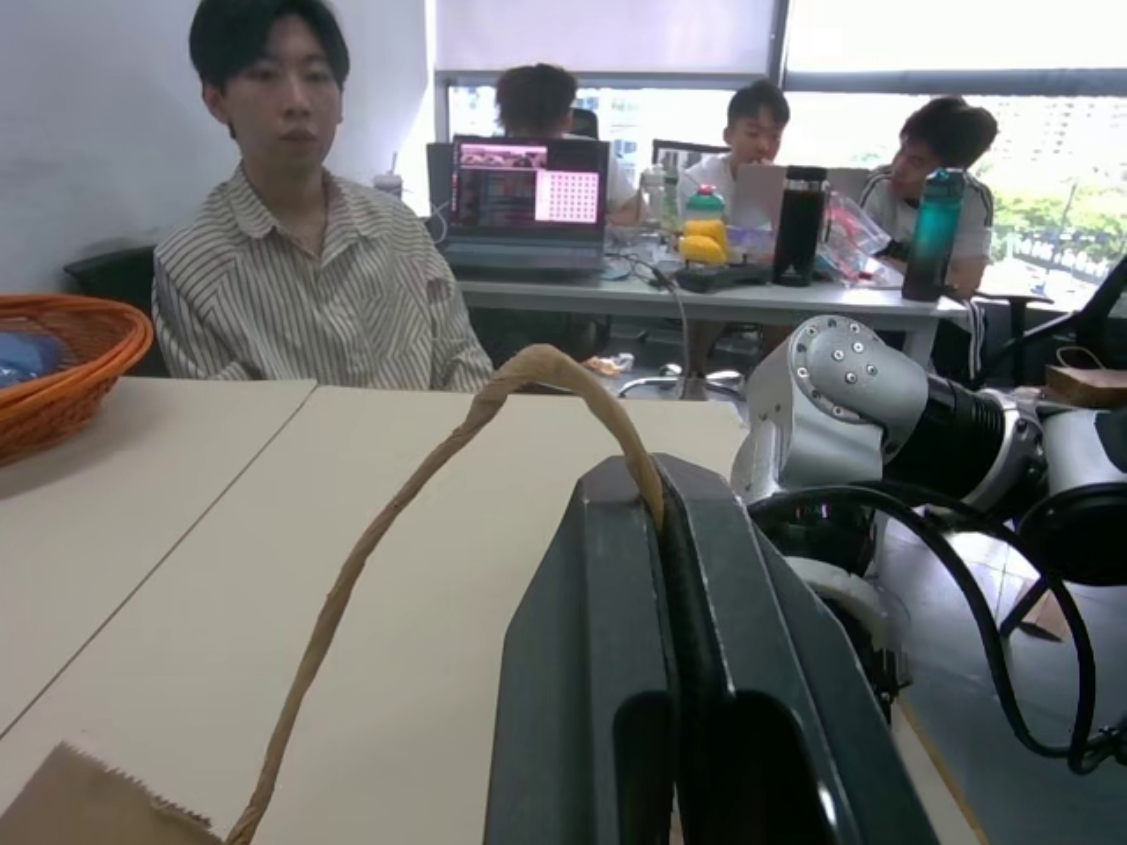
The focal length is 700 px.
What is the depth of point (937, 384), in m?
0.355
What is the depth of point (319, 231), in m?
0.967
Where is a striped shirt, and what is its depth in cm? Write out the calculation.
Position in the image: (249, 307)
Opposite edges: (154, 269), (455, 285)
Span in the image = √((455 − 154)² + (285 − 269)²) = 301 px
True span ≈ 41.9 cm
Distance = focal length × true span ÷ span in the image = 700 × 41.9 ÷ 301 = 97.4 cm
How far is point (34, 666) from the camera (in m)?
0.354
